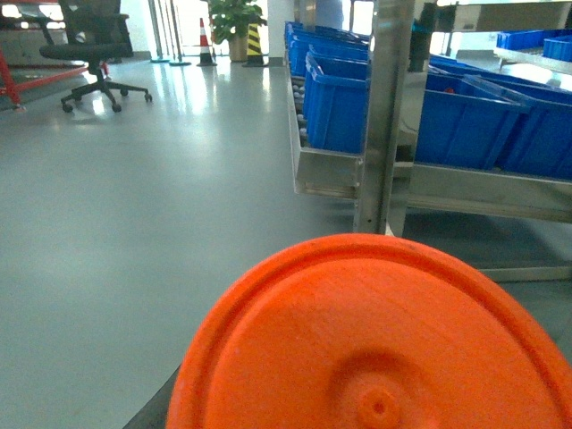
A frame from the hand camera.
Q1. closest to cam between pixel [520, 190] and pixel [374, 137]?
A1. pixel [374, 137]

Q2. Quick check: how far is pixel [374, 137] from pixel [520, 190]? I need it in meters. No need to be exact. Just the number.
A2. 0.42

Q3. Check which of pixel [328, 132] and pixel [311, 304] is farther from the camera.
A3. pixel [328, 132]

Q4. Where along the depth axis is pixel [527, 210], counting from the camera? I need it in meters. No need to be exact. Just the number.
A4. 0.88

